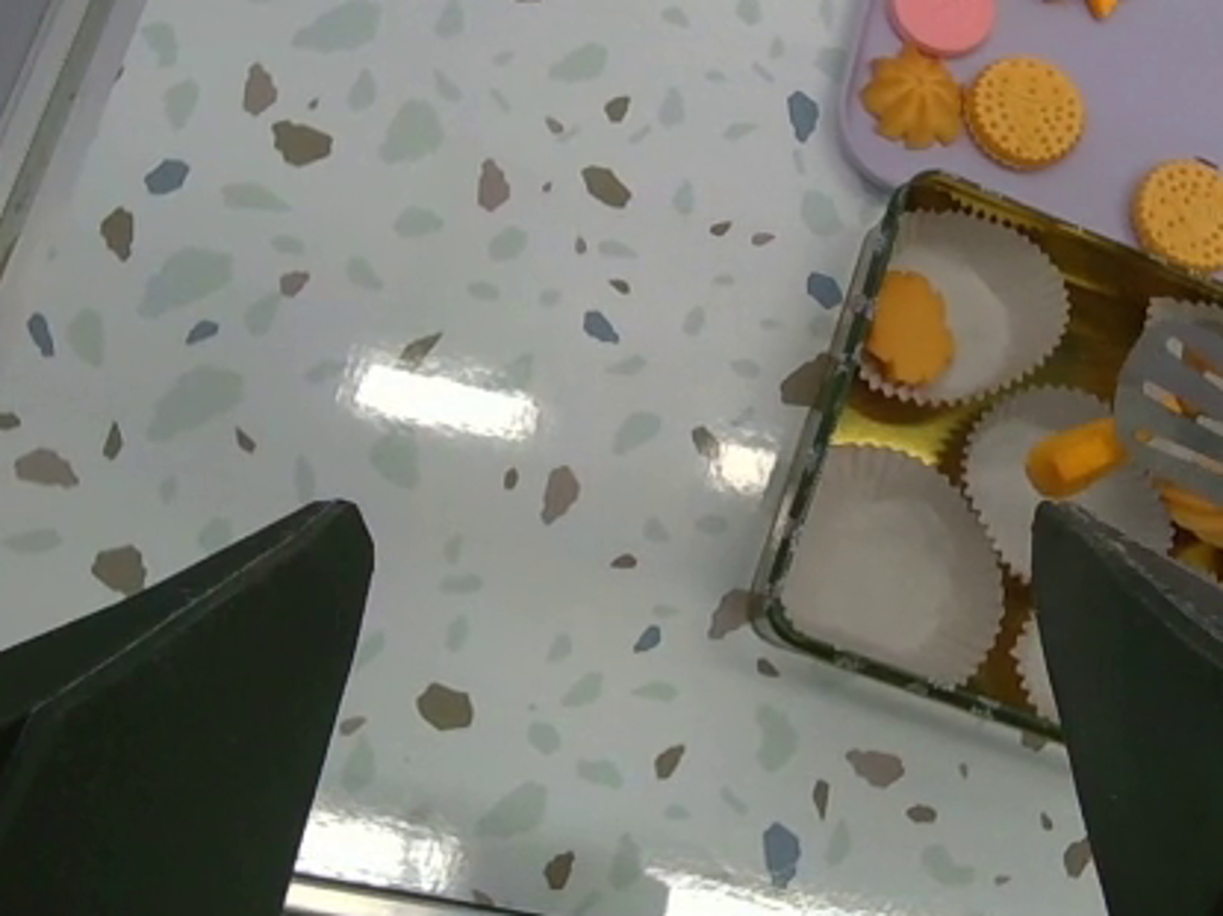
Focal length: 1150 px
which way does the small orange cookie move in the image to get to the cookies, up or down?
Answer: up
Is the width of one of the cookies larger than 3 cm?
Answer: yep
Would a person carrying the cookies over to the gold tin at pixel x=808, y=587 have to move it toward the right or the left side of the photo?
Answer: left
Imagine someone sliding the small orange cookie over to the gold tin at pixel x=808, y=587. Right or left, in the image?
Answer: left
